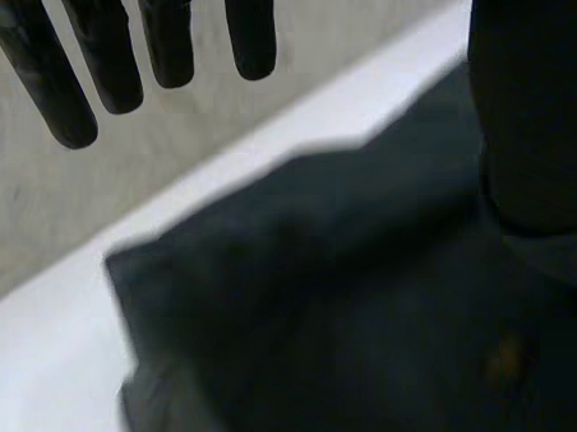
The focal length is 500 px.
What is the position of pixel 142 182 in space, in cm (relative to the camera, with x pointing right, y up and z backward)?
(-19.9, 4.5, -67.1)

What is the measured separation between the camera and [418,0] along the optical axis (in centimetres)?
86.5

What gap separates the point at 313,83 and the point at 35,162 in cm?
42.3

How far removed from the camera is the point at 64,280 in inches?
21.79

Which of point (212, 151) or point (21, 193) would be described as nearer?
point (21, 193)

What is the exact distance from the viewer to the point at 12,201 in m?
0.589

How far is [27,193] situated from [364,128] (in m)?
0.412

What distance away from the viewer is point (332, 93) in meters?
0.733

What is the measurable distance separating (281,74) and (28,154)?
373mm

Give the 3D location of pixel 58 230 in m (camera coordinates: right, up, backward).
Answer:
(-0.296, -0.018, -0.624)

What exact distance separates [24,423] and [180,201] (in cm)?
32.7

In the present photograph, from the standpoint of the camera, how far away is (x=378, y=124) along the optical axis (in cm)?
54.1

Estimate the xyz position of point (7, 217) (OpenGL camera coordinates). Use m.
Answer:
(-0.344, -0.001, -0.589)

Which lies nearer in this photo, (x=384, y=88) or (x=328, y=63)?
(x=384, y=88)

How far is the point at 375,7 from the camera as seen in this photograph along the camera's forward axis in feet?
2.698

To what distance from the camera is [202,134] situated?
0.705 m

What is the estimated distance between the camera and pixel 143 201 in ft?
2.219

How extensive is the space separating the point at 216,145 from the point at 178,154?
5.9cm

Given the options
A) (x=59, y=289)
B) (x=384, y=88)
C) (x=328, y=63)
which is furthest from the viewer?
(x=328, y=63)

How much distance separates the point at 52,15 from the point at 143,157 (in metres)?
0.201

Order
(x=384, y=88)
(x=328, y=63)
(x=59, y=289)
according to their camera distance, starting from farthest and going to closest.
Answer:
(x=328, y=63)
(x=384, y=88)
(x=59, y=289)

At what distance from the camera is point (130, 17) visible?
0.624 m
